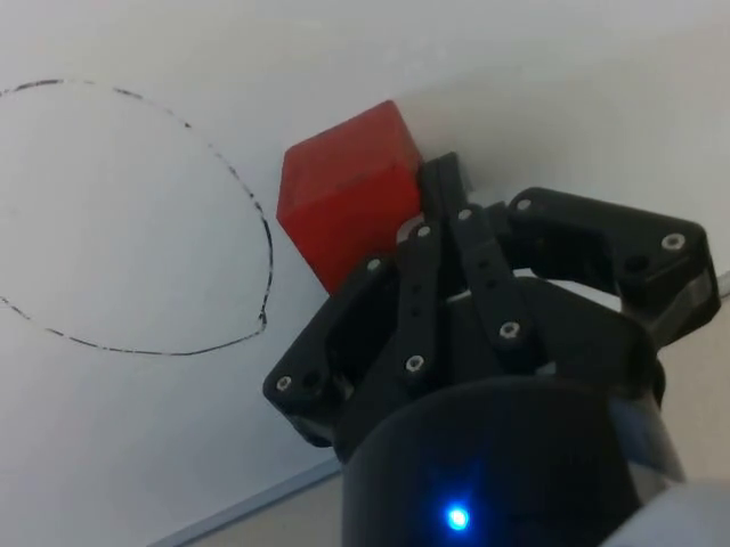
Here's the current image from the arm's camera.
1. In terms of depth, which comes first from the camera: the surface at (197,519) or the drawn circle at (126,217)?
drawn circle at (126,217)
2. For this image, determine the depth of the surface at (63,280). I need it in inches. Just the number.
12.6
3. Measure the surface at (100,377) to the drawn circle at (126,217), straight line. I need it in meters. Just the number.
0.107
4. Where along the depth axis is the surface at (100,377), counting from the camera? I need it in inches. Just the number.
14.3
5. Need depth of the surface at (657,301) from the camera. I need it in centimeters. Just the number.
14.8
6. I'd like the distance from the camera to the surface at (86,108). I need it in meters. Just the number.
0.266
